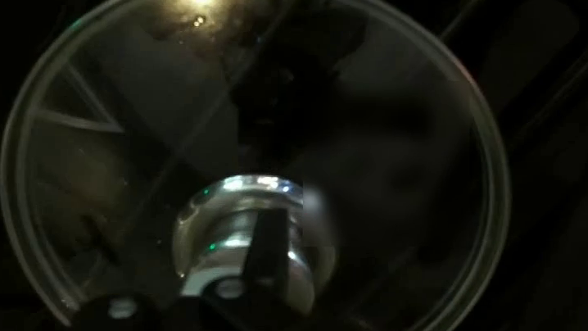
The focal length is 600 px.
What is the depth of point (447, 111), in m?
0.223
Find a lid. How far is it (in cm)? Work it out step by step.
Pixel: (244, 85)
Endpoints: (7, 126), (508, 183)
Apparent size = sqrt((508 - 7)**2 + (183 - 126)**2) = 504 px
Physical size ~ 18.3 cm
Depth = focal length * physical size / apparent size = 600 * 18.3 / 504 = 21.8 cm
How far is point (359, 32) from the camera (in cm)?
20.9
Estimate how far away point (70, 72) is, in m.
0.208
